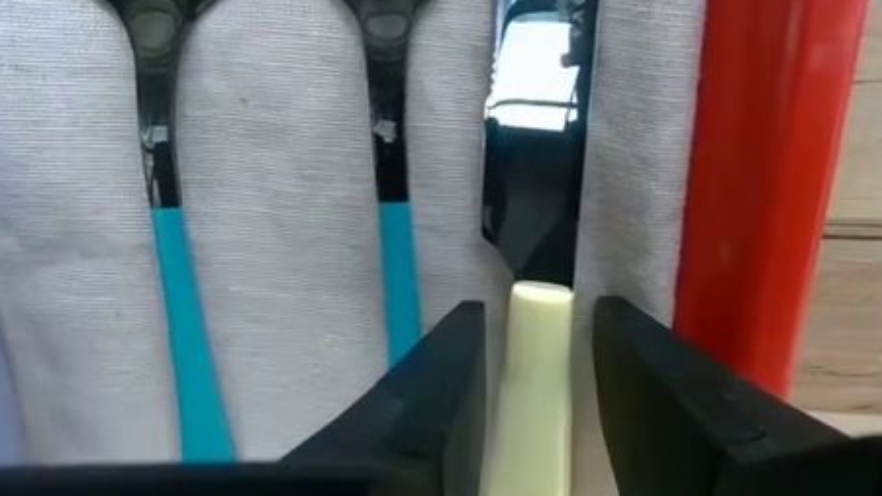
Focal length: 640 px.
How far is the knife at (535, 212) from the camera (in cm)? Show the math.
True size ≈ 1.5 cm
Edges: (482, 209), (578, 215)
Apparent size = √((578 − 482)² + (215 − 209)²) = 96 px
Depth = focal length × true size ÷ apparent size = 640 × 1.5 ÷ 96 = 10.0 cm
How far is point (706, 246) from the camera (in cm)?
9.8
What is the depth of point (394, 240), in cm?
10.6
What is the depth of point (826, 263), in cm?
11.5
